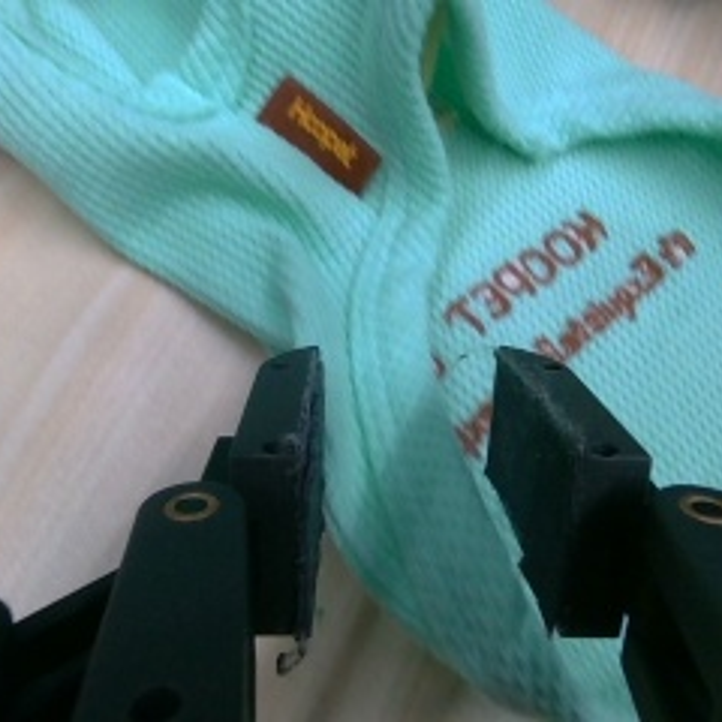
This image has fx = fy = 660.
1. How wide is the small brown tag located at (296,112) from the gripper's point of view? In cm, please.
1.1 cm
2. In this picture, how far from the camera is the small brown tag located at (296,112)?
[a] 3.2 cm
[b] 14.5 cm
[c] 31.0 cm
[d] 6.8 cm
b
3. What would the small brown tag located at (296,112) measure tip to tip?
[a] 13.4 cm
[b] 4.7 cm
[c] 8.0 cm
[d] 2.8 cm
d
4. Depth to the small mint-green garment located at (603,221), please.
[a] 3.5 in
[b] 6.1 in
b
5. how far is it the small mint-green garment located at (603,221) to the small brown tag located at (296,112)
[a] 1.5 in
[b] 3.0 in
b
